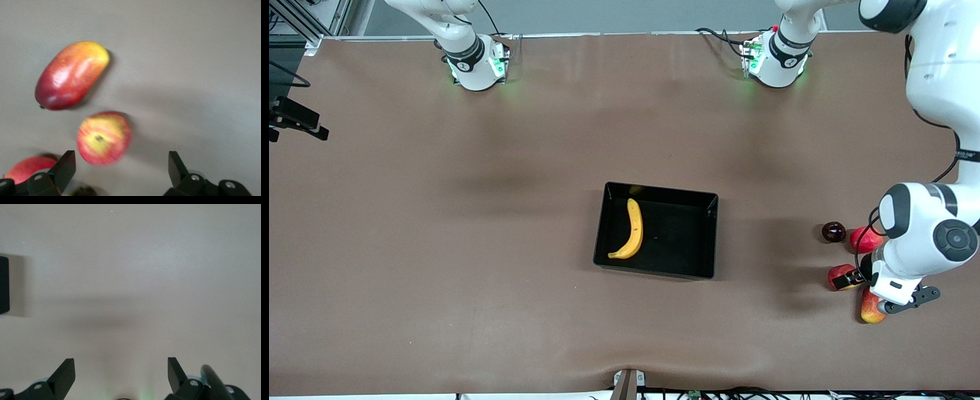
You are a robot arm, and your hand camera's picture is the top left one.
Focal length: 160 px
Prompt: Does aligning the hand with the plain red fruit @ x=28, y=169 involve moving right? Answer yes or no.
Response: no

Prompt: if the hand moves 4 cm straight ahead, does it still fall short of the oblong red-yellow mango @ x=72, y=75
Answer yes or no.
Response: yes

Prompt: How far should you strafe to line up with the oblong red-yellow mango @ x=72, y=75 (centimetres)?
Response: 6.9 cm left

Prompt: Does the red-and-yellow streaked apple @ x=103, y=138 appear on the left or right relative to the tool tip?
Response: left

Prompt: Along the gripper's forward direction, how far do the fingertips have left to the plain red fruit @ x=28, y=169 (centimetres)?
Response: around 5.2 cm

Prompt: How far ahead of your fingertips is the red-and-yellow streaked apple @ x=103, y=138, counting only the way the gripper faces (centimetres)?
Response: around 3.6 cm

